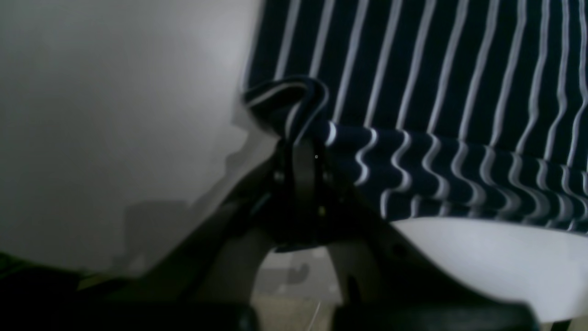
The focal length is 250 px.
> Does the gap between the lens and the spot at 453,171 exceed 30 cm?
Nope
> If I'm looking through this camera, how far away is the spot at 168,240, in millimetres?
Depth: 192 mm.
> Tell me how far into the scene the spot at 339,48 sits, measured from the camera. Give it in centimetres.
It's 17.0 cm away.
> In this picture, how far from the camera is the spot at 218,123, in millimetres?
It's about 187 mm away.
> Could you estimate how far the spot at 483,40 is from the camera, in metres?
It's roughly 0.179 m from the lens.
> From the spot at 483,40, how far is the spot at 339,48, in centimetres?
About 10.7 cm, straight-line.
